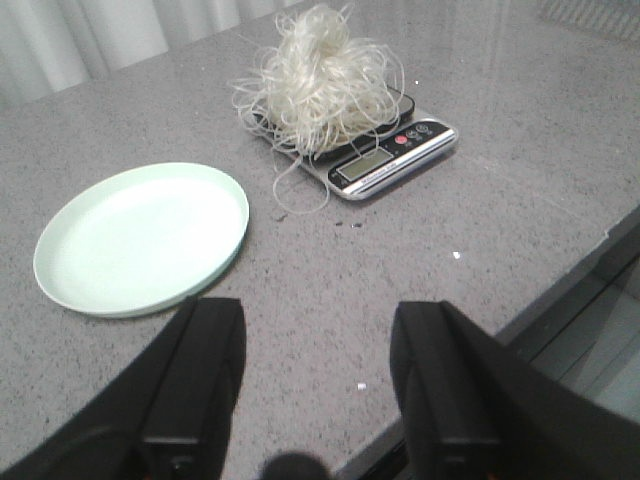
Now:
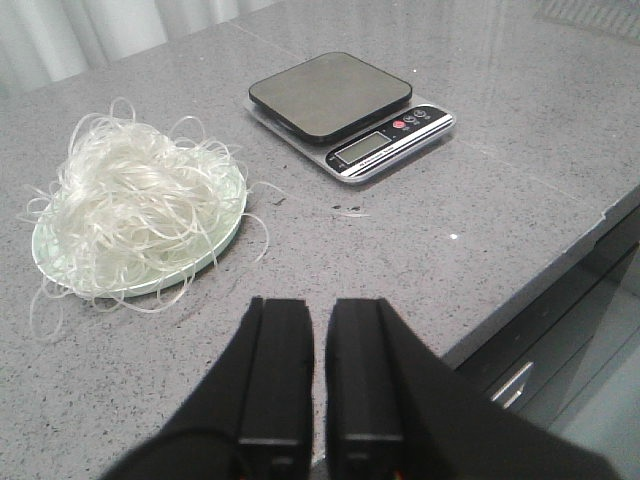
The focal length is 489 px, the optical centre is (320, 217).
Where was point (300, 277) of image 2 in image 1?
[303, 296]
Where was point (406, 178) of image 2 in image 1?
[408, 194]
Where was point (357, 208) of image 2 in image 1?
[359, 225]
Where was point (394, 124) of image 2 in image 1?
[396, 139]
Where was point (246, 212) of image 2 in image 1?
[248, 229]
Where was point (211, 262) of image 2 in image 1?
[212, 282]
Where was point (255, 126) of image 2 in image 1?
[257, 140]
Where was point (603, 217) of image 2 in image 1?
[606, 236]
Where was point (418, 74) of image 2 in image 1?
[420, 86]
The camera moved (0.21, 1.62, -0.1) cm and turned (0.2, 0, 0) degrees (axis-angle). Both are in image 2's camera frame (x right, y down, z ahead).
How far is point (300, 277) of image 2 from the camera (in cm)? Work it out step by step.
Same point in image 1: (303, 296)
Lens distortion: small
With the camera's turn undone = (303, 296) rotated by (-0.2, 0, 0) degrees = (303, 298)
Disparity in y = 298 − 277 = 21 px
Pixels from centre = 298 − 217 = 81 px
Depth = (focal length × move down − pixels from centre × move ahead) / disparity = (489 × 1.62 − 81 × (-0.1)) / 21 = (792.18 − (-8.1)) / 21 = 800.28 / 21 = 38.1 cm
